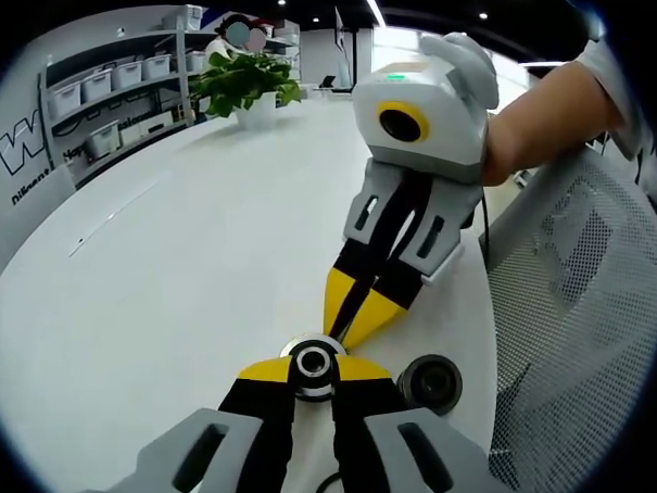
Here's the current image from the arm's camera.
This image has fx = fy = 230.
Query: What is the direct line distance between the leafy green plant near (247,81) and the pale pot near (257,111)? Answer in millimetres.
Result: 119
Query: What is the direct line distance between the point at (175,373) and the point at (172,128)? Answer in millimetres.
Result: 2625
Query: What is the direct line distance between the point at (254,247) and the point at (305,363)? Answer in millimetres.
Result: 139
Query: What is the direct line distance between the point at (437,293) and the point at (251,274)? Answer in millimetres.
Result: 168
